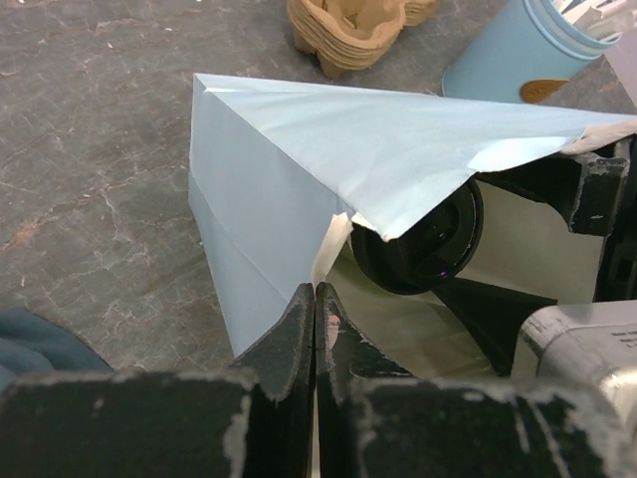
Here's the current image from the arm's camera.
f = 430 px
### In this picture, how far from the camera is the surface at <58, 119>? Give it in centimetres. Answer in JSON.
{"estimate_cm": 35.6}

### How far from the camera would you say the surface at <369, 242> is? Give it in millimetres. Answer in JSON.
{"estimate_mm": 240}

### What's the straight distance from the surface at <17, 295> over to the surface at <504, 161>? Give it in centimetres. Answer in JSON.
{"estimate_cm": 32.8}

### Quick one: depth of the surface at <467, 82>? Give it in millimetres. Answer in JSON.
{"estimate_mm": 496}

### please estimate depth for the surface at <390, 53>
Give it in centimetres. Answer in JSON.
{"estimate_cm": 52.0}

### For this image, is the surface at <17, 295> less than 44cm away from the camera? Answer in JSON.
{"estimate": true}

